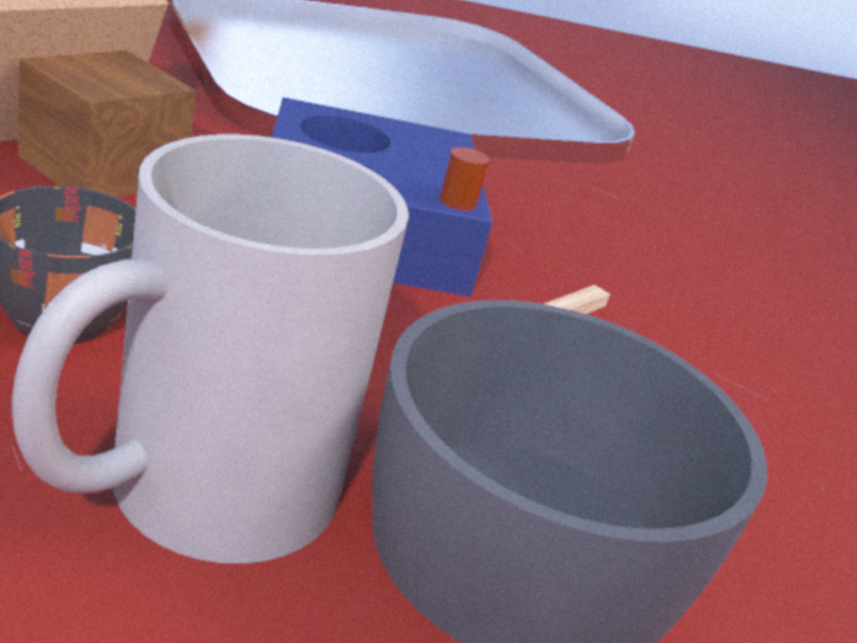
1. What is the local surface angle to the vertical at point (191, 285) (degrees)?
0
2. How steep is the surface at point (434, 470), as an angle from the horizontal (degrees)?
89
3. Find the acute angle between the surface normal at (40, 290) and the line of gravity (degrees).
84
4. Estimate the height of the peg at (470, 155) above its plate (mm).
23
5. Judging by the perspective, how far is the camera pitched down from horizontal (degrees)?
30
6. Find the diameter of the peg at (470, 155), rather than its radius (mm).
18
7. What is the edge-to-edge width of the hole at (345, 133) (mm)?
47
